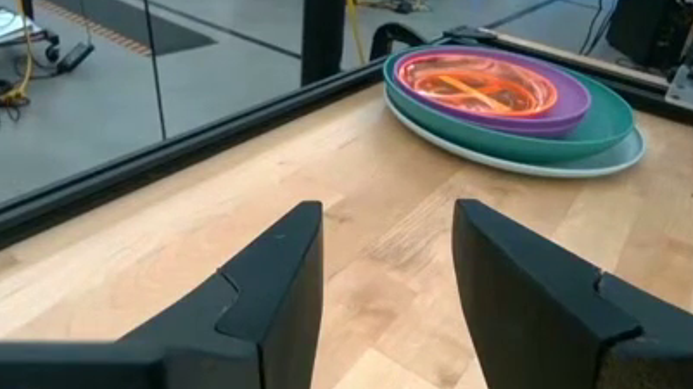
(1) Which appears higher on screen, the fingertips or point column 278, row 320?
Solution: the fingertips
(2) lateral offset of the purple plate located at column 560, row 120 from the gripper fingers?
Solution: right by 192 mm
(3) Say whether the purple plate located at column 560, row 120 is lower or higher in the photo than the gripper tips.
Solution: higher
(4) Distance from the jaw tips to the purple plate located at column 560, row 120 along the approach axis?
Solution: 377 mm
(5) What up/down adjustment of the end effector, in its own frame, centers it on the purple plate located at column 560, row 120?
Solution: down by 102 mm
